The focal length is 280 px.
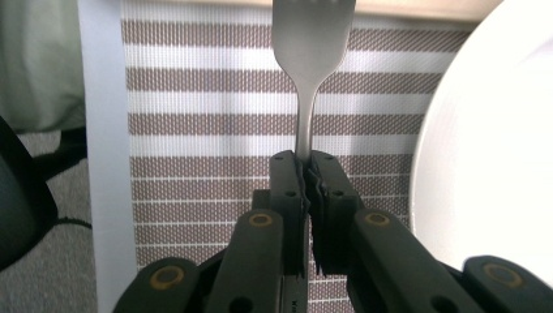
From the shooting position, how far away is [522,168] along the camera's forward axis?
6.48 inches

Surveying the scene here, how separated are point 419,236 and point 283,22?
0.11 metres

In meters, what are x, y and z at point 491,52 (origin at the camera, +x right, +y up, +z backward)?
(0.096, 0.046, -0.125)

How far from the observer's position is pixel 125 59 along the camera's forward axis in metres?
0.14

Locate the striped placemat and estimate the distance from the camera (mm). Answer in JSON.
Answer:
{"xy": [215, 103], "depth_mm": 148}

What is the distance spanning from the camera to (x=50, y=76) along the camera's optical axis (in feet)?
0.72

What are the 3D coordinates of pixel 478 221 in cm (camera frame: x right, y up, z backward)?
(11.9, -3.8, -16.6)

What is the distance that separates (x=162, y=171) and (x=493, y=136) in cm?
18.5

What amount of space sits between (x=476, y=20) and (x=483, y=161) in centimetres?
7.6

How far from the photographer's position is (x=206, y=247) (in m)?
0.16

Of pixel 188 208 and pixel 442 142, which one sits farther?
pixel 188 208

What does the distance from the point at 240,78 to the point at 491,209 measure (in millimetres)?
164

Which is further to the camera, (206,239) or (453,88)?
(206,239)

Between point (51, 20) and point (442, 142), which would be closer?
point (442, 142)

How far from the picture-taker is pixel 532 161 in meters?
0.16

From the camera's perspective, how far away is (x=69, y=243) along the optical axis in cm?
76.5

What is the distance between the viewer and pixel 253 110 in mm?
150

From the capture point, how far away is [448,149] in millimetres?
133

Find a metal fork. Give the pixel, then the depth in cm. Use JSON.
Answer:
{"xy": [312, 44], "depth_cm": 8.8}
